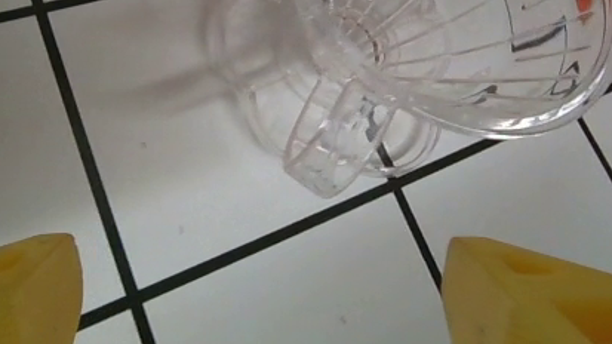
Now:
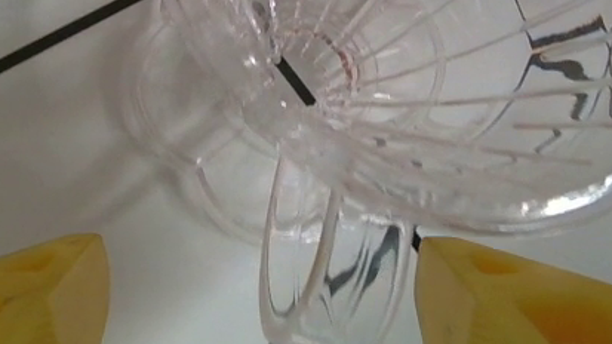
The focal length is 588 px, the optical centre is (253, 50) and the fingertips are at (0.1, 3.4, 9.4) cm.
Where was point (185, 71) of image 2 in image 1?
[258, 26]
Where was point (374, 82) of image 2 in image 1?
[394, 64]
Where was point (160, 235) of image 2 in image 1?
[213, 131]
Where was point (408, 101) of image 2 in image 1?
[418, 78]
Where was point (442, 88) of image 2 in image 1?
[444, 72]
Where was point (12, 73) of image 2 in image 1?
out of view
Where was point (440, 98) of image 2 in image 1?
[442, 78]
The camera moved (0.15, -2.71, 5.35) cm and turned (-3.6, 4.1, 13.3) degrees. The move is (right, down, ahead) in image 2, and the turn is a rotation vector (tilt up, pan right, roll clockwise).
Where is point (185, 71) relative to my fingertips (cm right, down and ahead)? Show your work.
Match in image 1: (258, 26)
Lens distortion: small
With the camera's turn undone = (258, 26) rotated by (3.6, -4.1, -13.3) degrees = (206, -7)
Disparity in y = -7 − 71 = -78 px
Pixels from centre = -7 − 50 = -57 px
Depth = (focal length × move down − pixels from centre × move ahead) ÷ disparity = (588 × (-2.71) − (-57) × 5.35) ÷ (-78) = (-1593.48 − (-304.95)) ÷ (-78) = -1288.53 ÷ (-78) = 16.5 cm
Right of the camera = (x − centre x) × depth ÷ focal length = (185 − 253) × 16.5 ÷ 588 = -1.9 cm
Down from the camera = (y − centre y) × depth ÷ focal length = (71 − 50) × 16.5 ÷ 588 = 0.6 cm
Offset = (right, down, depth) − fingertips = (-1.9, 0.6, 16.5) − (0.1, 3.4, 9.4) = (-2.0, -2.8, 7.1) cm
Between the fingers? no
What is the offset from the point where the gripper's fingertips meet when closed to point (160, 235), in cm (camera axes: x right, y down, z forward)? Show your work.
Match in image 1: (213, 131)
Lens distortion: small
With the camera's turn undone = (213, 131) rotated by (3.6, -4.1, -13.3) degrees = (187, 106)
Disparity in y = 106 − 235 = -129 px
Pixels from centre = 106 − 50 = 56 px
Depth = (focal length × move down − pixels from centre × move ahead) ÷ disparity = (588 × (-2.71) − 56 × 5.35) ÷ (-129) = (-1593.48 − 299.6) ÷ (-129) = -1893.08 ÷ (-129) = 14.7 cm
Right of the camera = (x − centre x) × depth ÷ focal length = (160 − 253) × 14.7 ÷ 588 = -2.3 cm
Down from the camera = (y − centre y) × depth ÷ focal length = (235 − 50) × 14.7 ÷ 588 = 4.6 cm
Offset = (right, down, depth) − fingertips = (-2.3, 4.6, 14.7) − (0.1, 3.4, 9.4) = (-2.4, 1.2, 5.3) cm
Between the fingers? no
